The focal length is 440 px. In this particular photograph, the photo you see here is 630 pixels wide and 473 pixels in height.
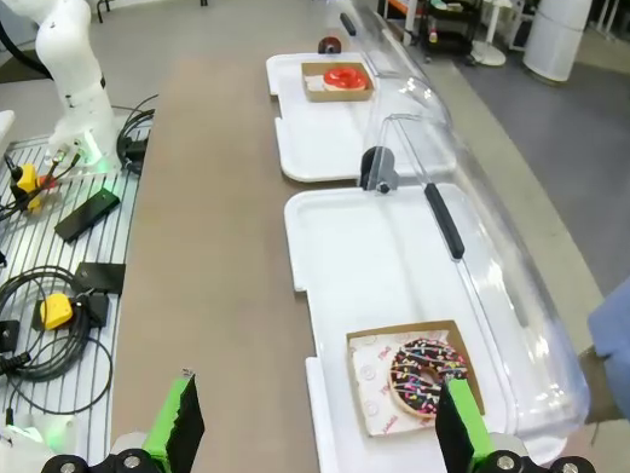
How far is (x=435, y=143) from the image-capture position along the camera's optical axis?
52.0 cm

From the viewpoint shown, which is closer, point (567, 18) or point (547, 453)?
point (547, 453)

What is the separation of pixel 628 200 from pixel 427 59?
1.692 meters

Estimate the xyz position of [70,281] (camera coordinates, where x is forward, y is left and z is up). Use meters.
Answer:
(0.719, 0.450, -0.078)

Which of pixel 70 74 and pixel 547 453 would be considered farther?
pixel 70 74

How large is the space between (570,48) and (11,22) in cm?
505.7

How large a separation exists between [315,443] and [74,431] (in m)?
0.400

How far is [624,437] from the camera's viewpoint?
52.48 inches

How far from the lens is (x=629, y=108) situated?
9.768ft

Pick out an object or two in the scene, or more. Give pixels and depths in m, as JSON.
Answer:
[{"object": "slatted bench", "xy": [35, 244], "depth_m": 0.807}]

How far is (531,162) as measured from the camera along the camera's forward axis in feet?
7.476

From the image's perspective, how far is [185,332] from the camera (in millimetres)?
541

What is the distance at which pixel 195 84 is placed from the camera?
94.8cm

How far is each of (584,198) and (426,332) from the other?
83.06 inches

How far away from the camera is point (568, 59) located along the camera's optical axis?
2892mm

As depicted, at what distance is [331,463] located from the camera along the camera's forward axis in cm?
41.7

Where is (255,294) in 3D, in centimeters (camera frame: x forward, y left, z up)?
(58.3, 8.0, -7.8)

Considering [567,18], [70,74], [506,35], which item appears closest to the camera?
[70,74]
